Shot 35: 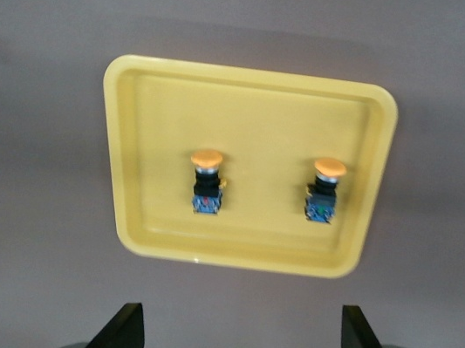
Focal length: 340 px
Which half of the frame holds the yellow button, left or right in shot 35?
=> right
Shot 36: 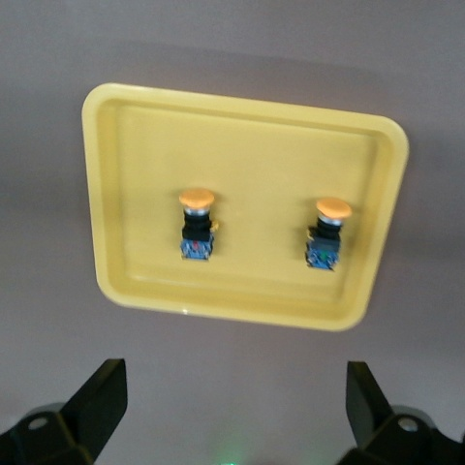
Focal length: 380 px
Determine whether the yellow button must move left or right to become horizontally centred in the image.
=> left
